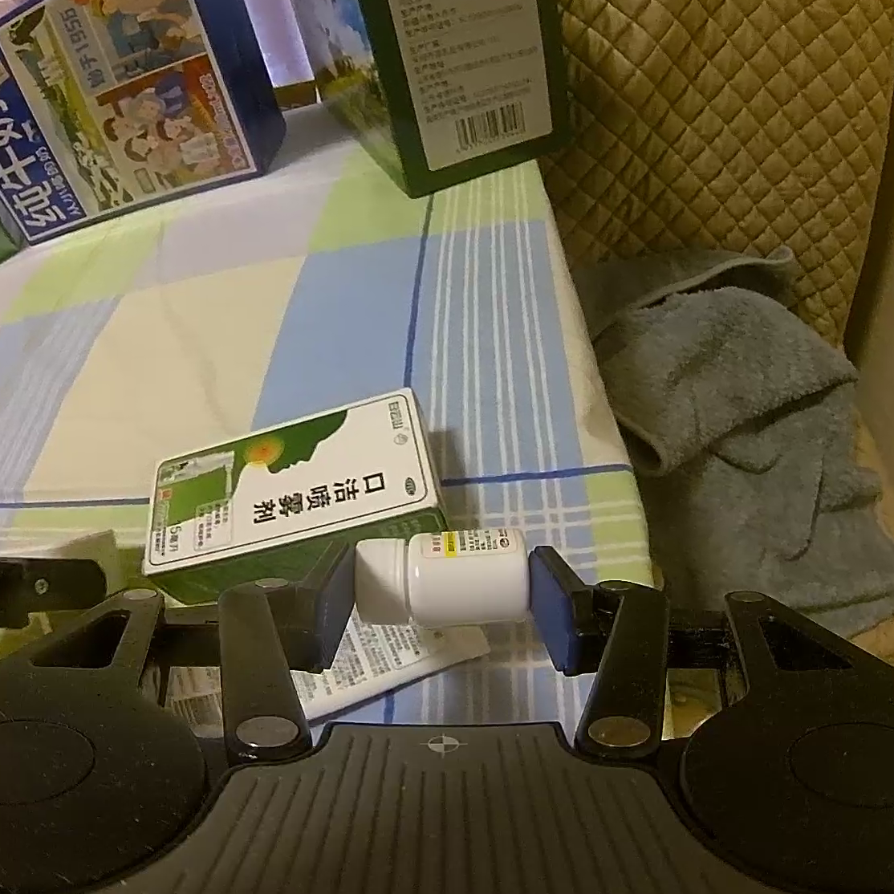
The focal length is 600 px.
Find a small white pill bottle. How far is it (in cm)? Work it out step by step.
Location: (450, 579)
Edges: (438, 534), (445, 626)
Span in pixels = sqrt((445 - 438)^2 + (626 - 534)^2) = 92 px
True span: about 2.2 cm
Distance = focal length * true span / span in pixels = 600 * 2.2 / 92 = 14.3 cm
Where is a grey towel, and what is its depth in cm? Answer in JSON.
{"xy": [731, 404], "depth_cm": 47.7}
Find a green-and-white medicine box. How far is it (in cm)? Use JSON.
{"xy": [253, 505], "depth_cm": 21.0}
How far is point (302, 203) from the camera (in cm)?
40.7
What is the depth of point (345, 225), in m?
0.375
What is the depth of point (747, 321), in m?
0.481
